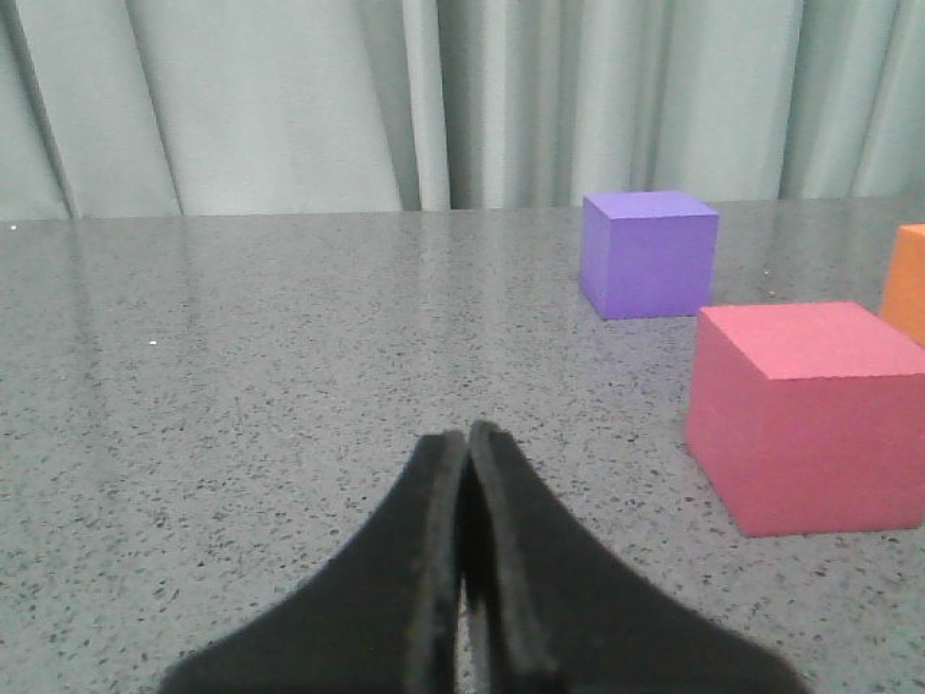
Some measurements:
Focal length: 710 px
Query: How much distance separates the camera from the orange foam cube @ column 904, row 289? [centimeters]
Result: 35.7 cm
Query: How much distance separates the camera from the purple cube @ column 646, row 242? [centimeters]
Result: 38.7 cm
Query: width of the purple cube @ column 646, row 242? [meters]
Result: 0.078 m
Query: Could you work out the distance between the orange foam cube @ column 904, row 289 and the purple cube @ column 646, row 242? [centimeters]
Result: 12.7 cm
